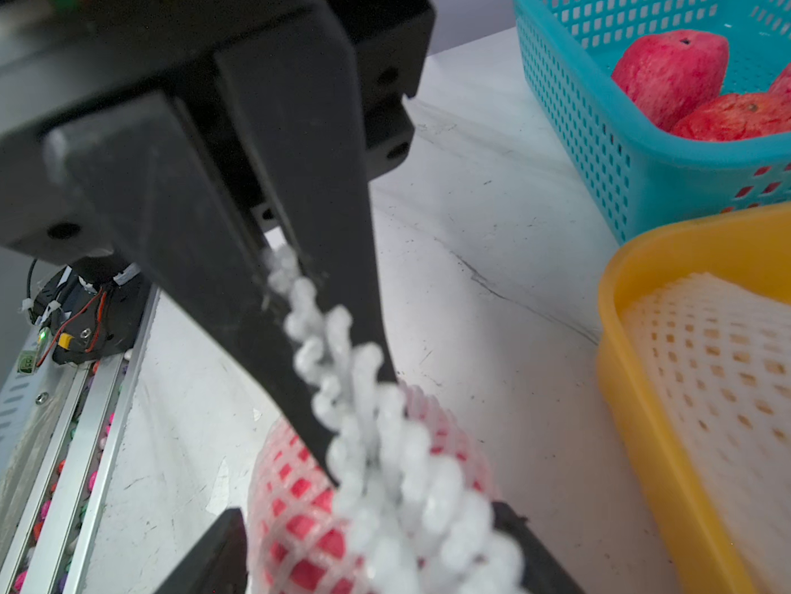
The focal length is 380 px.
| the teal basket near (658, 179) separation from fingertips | 19.9 cm |
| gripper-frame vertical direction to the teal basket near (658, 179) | up |
